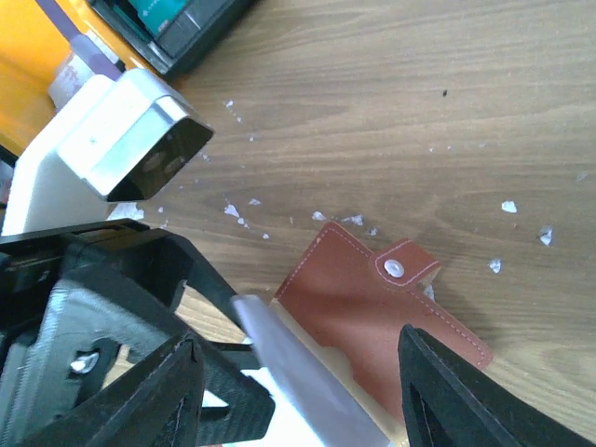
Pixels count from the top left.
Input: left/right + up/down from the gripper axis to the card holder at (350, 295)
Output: 2.7 centimeters right / 4.8 centimeters down
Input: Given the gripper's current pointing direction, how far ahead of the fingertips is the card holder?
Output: about 8.7 centimeters
